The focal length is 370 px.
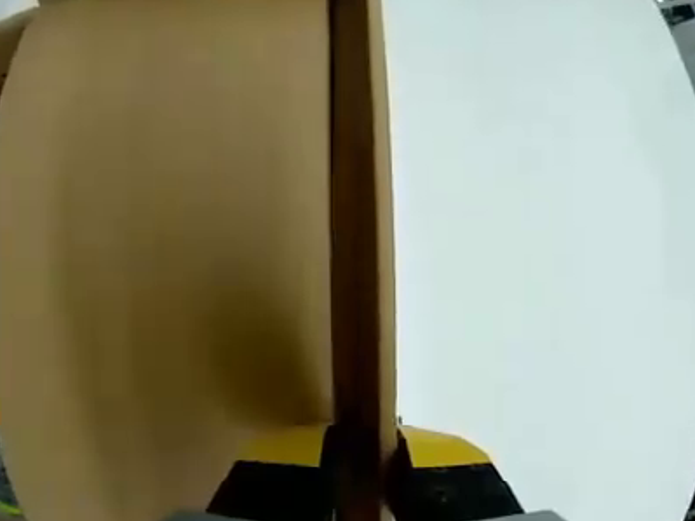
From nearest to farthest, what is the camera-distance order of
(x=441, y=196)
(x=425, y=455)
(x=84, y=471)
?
(x=425, y=455), (x=84, y=471), (x=441, y=196)

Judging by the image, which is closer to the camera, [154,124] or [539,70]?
[154,124]

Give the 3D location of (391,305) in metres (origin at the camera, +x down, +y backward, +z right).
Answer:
(0.013, -0.103, 0.012)

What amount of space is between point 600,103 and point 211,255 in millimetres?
363

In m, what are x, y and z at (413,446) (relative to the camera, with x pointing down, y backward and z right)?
(0.052, -0.091, 0.018)

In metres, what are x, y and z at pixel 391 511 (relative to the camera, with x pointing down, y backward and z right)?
(0.075, -0.091, 0.013)

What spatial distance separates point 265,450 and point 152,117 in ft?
0.451

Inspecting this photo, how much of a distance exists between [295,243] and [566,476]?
320 mm

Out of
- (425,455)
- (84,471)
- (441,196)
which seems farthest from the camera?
(441,196)

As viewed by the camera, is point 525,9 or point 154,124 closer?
point 154,124

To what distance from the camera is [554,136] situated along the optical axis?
253mm

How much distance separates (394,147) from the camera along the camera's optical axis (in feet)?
0.729

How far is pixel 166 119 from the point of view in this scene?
135mm

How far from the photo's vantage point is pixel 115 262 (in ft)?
0.424

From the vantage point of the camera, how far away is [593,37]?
11.11 inches

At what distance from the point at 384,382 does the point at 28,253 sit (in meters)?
0.169

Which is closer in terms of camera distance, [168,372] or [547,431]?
[168,372]

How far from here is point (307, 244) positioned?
0.447 feet

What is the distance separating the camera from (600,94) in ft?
0.897

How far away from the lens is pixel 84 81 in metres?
0.131

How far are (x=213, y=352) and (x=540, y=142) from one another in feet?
0.879

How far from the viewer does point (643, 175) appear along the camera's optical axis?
0.282 metres

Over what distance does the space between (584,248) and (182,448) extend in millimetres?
304
